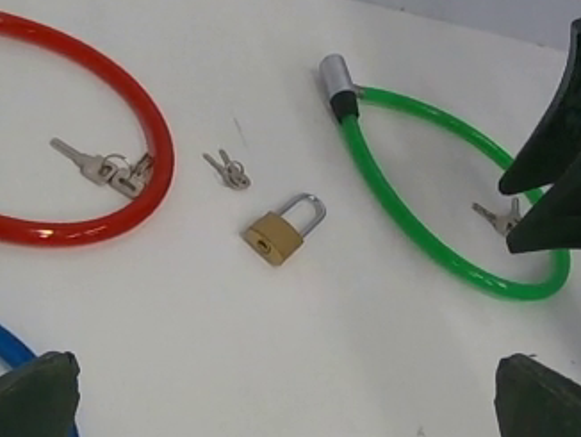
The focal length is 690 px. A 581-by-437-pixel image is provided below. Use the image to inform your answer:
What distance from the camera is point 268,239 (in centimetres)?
42.8

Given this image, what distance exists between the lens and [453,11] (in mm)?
764

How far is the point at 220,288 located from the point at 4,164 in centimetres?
13.7

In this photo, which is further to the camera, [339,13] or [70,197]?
[339,13]

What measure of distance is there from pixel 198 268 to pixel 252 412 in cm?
9.2

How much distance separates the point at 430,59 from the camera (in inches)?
27.49

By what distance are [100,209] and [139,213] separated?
22 mm

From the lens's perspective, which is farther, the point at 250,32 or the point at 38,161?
the point at 250,32

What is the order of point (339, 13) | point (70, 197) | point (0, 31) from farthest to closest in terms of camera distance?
1. point (339, 13)
2. point (0, 31)
3. point (70, 197)

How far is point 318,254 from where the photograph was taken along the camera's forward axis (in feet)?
1.50

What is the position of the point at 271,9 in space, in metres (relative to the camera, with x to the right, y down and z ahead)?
(-0.016, -0.179, 0.618)

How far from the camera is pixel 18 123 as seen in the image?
411mm

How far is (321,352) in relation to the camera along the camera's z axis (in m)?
0.41

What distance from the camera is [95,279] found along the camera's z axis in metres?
0.37

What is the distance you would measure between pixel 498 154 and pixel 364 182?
17.3 cm

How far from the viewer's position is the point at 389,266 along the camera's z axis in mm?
480

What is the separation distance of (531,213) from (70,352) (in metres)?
0.28

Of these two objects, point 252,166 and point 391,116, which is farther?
point 391,116

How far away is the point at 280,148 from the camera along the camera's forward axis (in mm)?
505

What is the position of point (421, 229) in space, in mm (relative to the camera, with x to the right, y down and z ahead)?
(95, 8, 506)

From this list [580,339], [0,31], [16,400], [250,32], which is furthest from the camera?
[250,32]

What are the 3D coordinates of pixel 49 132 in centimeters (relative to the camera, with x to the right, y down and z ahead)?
(-14.3, -5.0, 41.7)

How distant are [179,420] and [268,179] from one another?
195mm
